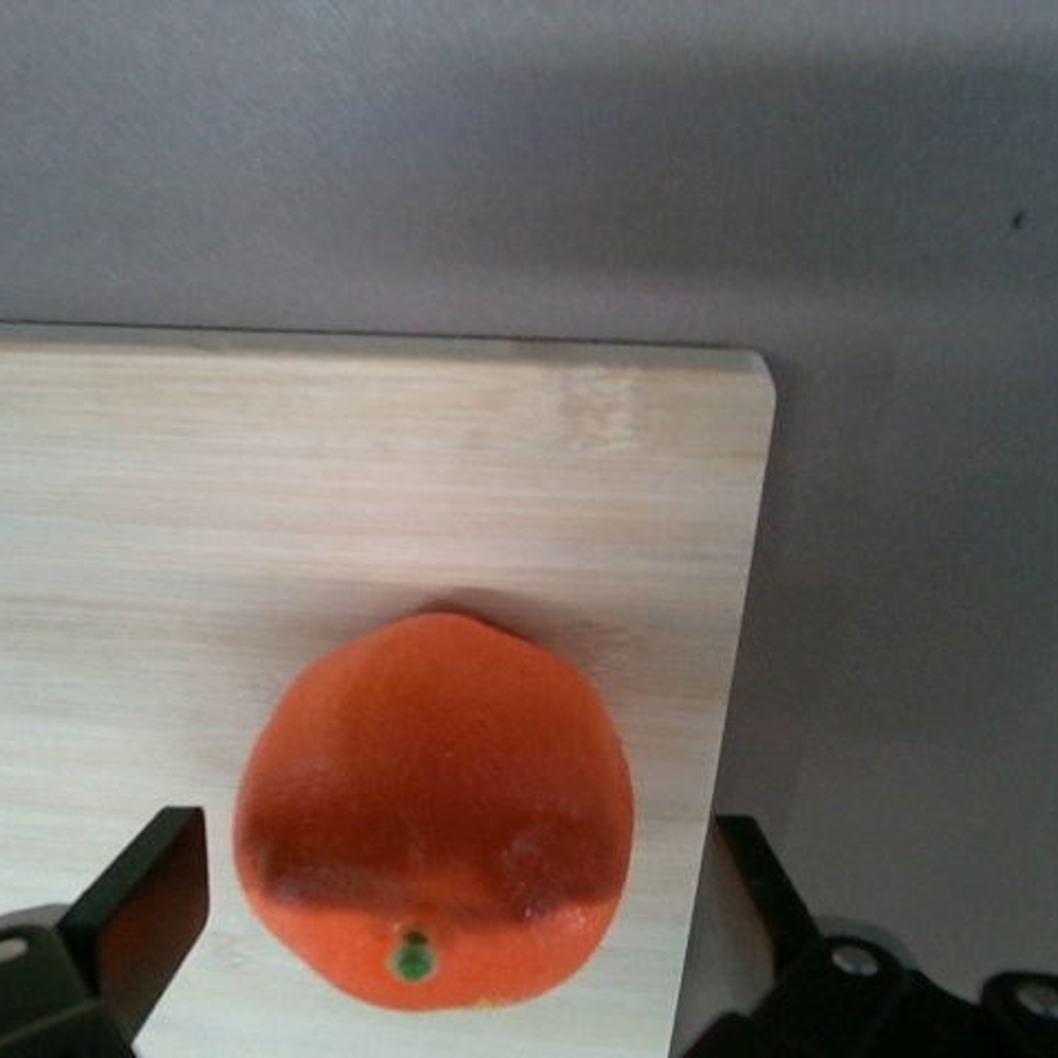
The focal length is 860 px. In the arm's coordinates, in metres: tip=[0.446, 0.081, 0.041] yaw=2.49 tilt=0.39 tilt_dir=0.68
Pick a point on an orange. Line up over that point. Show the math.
Orange: at (433, 774)
Going straight down, the gripper lands at: (460, 861)
Gap right in the image ≈ 0.000 m
Gap up in the image ≈ 0.035 m
Image right, in the arm's axes = (cos(yaw), sin(yaw)) = (cos(2.49), sin(2.49)) = (-0.795, 0.606)
Image up, in the arm's axes = (-sin(yaw), cos(yaw)) = (-0.606, -0.795)
Move = gap right × image right + gap up × image up = 0.000 × (-0.795, 0.606) + 0.035 × (-0.606, -0.795) = (-0.021, -0.028) m
Target = tip + move = (0.446, 0.081) + (-0.021, -0.028) = (0.425, 0.053) m
Distance to move = √((-0.021)² + (-0.028)²) = 0.035 m
Lined up before the move (within 0.02 m)? 0.035 ≥ 0.02, so no
